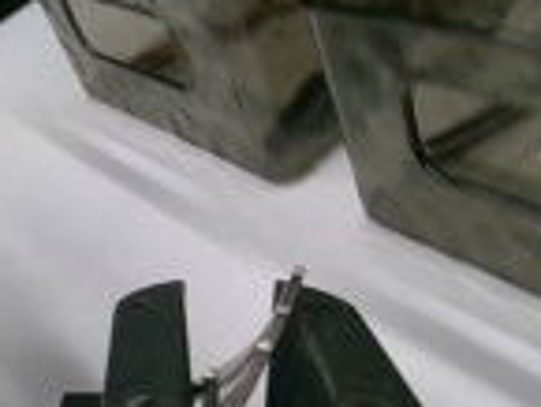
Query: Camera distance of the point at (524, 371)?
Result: 8.0 inches
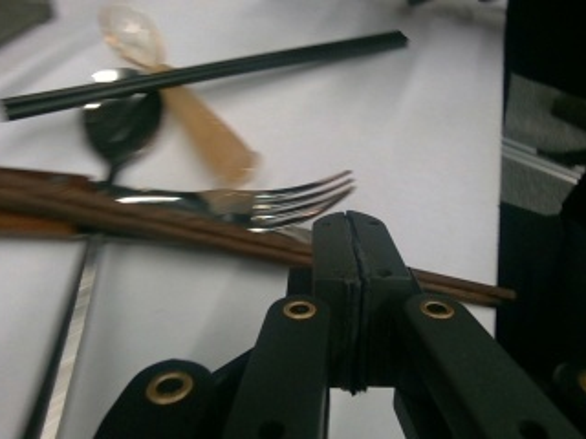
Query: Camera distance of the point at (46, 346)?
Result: 5.2 inches
